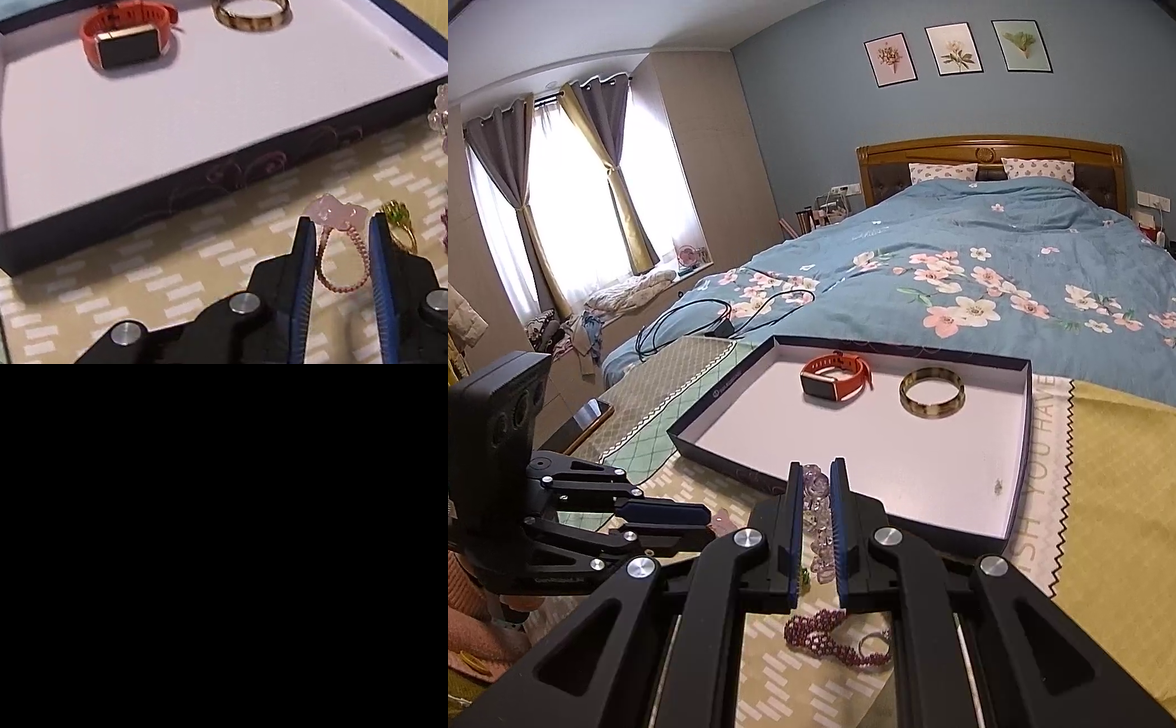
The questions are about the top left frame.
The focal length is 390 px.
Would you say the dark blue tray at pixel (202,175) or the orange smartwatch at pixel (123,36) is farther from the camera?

Of the dark blue tray at pixel (202,175) and the orange smartwatch at pixel (123,36), the one with the larger depth is the orange smartwatch.

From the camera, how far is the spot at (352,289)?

Along the camera's viewing axis, the spot at (352,289) is 14.9cm out.

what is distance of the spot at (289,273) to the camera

Looking through the camera, the spot at (289,273) is about 9.5cm away.

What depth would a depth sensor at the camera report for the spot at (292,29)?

The distance between the lens and the spot at (292,29) is 27.1cm.

